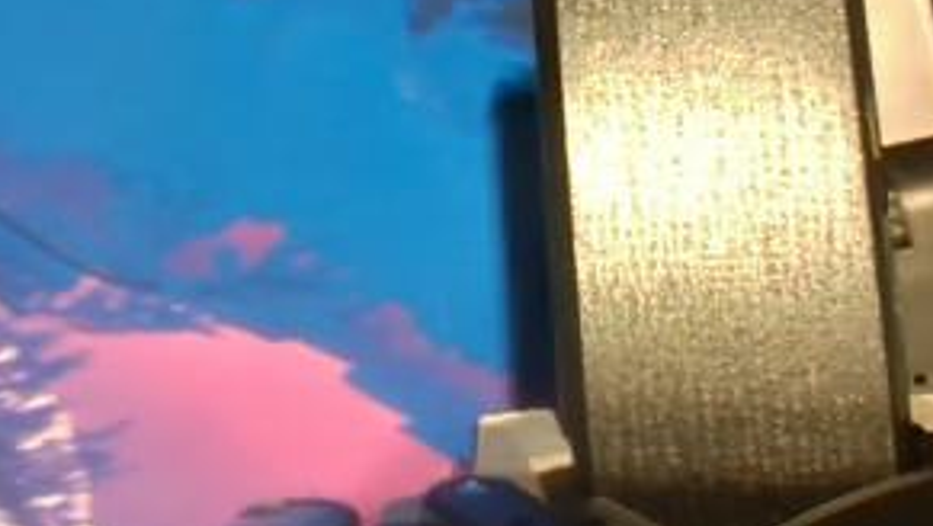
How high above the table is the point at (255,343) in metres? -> 0.000 m.
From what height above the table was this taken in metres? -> 0.293 m.
